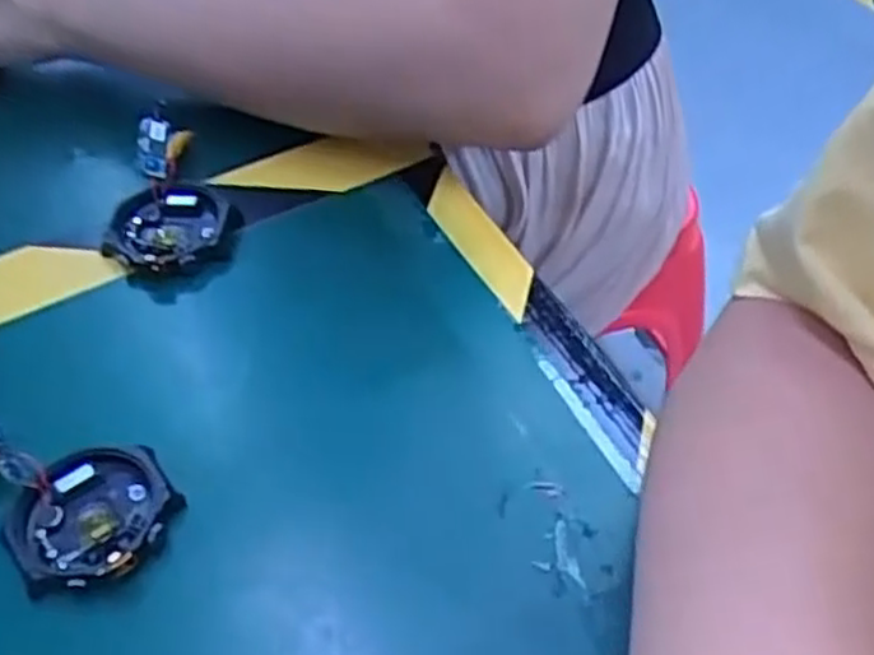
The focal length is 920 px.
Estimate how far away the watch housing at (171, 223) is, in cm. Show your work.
Edges: (107, 227), (240, 226)
Real size ≈ 5.8 cm
Size in the image = √((240 - 107)² + (227 - 226)²) = 133 px
Depth = focal length · real size / size in the image = 920 · 5.8 / 133 = 40.1 cm
